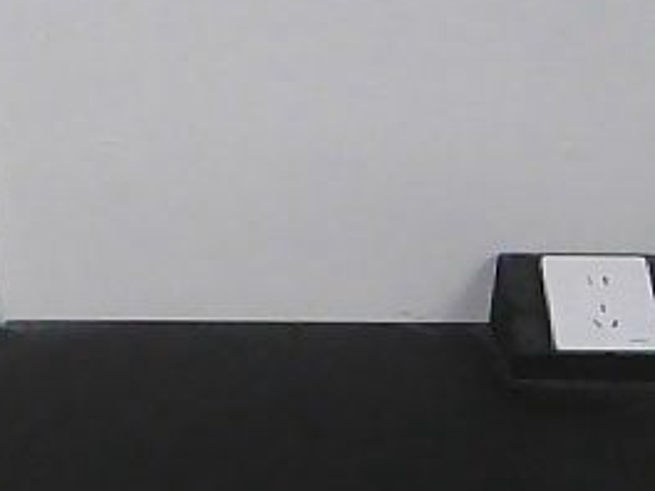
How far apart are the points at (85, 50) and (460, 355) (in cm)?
39.1
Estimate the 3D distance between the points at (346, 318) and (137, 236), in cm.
19.2
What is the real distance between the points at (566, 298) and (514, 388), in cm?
8.4
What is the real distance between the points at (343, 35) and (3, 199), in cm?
30.9
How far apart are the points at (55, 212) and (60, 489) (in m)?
0.26
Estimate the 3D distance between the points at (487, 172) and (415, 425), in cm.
21.8
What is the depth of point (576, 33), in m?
0.94
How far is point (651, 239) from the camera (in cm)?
102.0
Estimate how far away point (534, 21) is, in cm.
93.9
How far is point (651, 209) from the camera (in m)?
1.01
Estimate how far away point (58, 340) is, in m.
1.04
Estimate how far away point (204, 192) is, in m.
1.01
